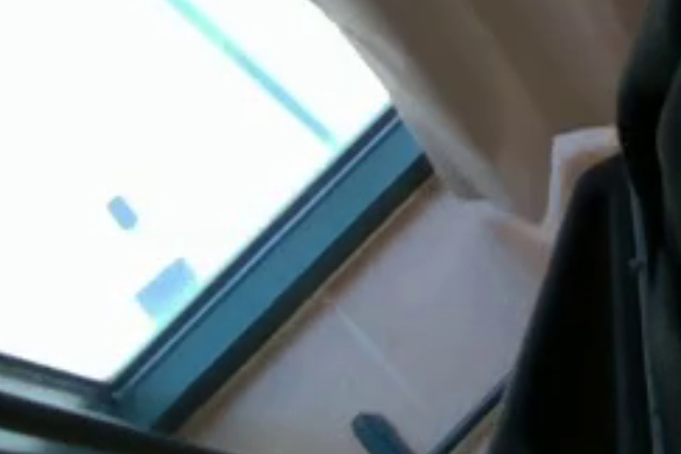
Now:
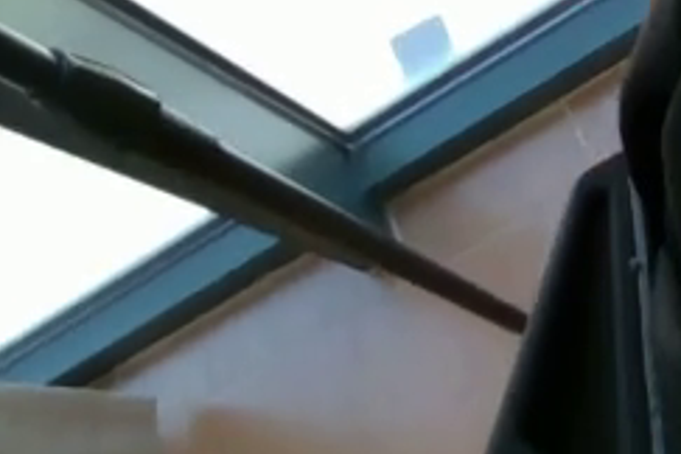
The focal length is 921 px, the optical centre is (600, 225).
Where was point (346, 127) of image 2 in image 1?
[106, 378]
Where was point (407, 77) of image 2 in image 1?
[157, 318]
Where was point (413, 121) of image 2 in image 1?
[177, 353]
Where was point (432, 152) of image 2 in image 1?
[204, 376]
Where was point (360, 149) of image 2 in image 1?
[126, 396]
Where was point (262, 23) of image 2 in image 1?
out of view
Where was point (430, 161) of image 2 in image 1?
[204, 386]
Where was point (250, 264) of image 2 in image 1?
out of view
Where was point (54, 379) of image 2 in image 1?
out of view
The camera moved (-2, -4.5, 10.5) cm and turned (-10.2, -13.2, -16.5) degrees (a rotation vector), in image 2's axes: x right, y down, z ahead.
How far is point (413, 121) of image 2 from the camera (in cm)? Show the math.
Same point in image 1: (177, 353)
Lens distortion: small
With the camera's turn undone = (177, 353) rotated by (10.2, 13.2, 16.5) degrees = (416, 99)
Disparity in y = 99 − 121 = -22 px
Pixels from centre = 99 − 225 = -126 px
Depth = (focal length × move down − pixels from centre × move ahead) / disparity = (921 × (-4.5) − (-126) × 10.5) / (-22) = (-4144.5 − (-1323)) / (-22) = -2821.5 / (-22) = 128.2 cm
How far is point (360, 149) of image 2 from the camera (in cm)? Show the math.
Same point in image 1: (126, 396)
Lens distortion: small
With the camera's turn undone = (126, 396) rotated by (10.2, 13.2, 16.5) degrees = (366, 125)
Disparity in y = 125 − 149 = -24 px
Pixels from centre = 125 − 225 = -100 px
Depth = (focal length × move down − pixels from centre × move ahead) / disparity = (921 × (-4.5) − (-100) × 10.5) / (-24) = (-4144.5 − (-1050)) / (-24) = -3094.5 / (-24) = 128.9 cm
